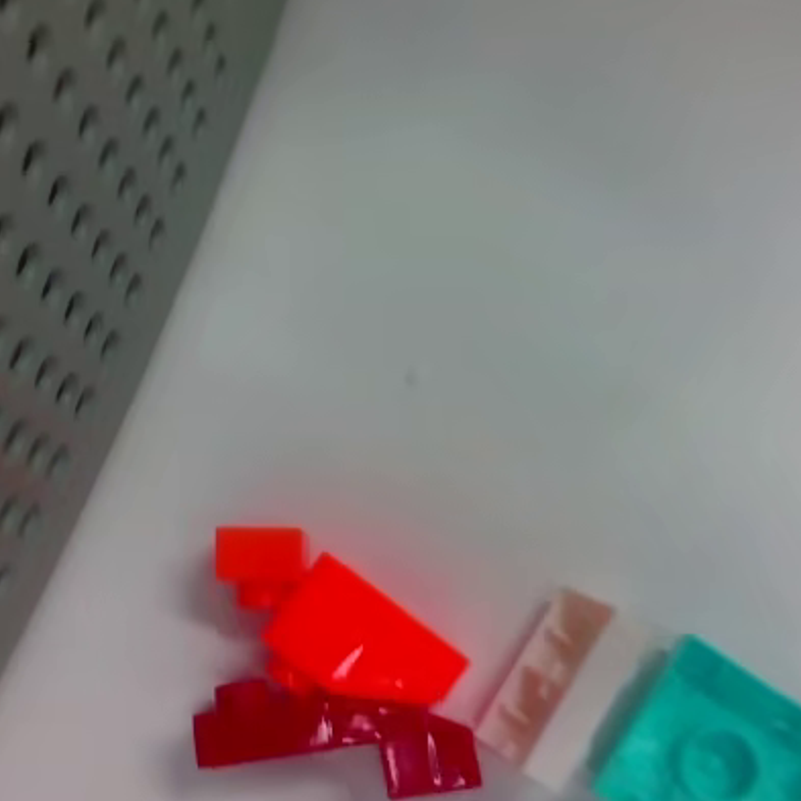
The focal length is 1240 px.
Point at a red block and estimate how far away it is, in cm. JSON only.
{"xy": [335, 630], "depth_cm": 21.2}
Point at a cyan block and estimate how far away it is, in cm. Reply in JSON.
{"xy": [720, 763], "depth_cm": 21.0}
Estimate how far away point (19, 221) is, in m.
0.154
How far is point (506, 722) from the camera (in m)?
0.216
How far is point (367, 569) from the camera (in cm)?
22.9
